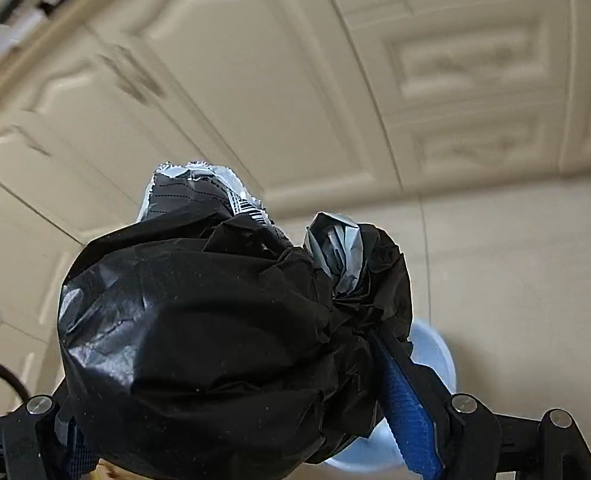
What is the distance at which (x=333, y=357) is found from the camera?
0.277 feet

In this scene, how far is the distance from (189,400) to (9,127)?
1.042 metres

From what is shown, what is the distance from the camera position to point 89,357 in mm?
60

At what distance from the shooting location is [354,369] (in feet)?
0.303

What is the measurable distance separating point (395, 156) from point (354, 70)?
0.240 metres

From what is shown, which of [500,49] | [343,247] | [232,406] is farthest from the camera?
[500,49]

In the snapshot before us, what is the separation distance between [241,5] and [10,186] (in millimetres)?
1021

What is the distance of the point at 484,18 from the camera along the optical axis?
0.450m

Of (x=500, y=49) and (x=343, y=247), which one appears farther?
(x=500, y=49)

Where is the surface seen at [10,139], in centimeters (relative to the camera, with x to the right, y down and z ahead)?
(-78.5, -28.3, 76.3)

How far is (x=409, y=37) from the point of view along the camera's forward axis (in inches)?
20.11

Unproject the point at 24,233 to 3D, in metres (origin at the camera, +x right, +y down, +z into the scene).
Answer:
(-0.964, -0.018, 1.047)

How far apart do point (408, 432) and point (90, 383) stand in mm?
72

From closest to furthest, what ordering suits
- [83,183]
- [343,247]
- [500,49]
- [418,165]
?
[343,247], [500,49], [418,165], [83,183]

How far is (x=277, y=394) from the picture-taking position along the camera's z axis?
69 mm

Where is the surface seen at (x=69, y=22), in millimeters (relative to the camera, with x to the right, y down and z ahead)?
(-399, -402, 486)

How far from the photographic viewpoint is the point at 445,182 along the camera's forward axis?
0.820 metres

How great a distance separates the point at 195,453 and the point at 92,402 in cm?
2.3

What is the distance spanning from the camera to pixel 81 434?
0.065 meters

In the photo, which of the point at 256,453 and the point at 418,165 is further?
the point at 418,165

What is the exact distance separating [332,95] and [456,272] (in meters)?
0.478

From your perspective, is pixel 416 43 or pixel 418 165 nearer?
pixel 416 43

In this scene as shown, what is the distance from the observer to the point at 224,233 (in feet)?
0.282
